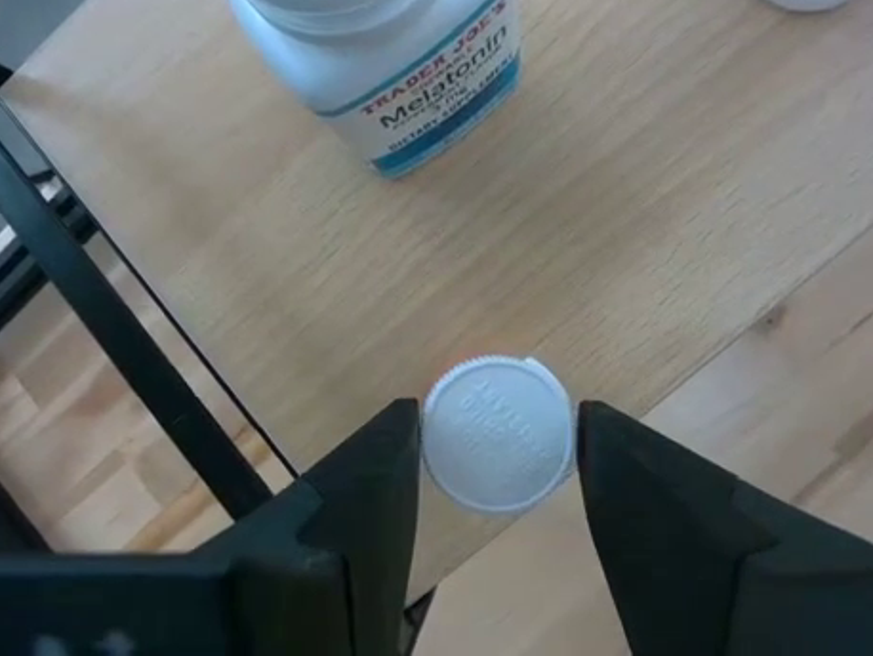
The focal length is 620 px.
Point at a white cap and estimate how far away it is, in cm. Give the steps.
Pixel: (494, 433)
Edges: (499, 355), (499, 513)
Apparent size = 513 - 355 = 158 px
Physical size: about 2.6 cm
Distance from the camera = focal length * physical size / apparent size = 620 * 2.6 / 158 = 10.2 cm
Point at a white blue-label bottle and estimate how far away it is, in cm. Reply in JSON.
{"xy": [372, 56], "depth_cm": 10.7}
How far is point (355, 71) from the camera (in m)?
0.110
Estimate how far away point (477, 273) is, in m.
0.166
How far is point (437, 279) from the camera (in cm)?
16.8
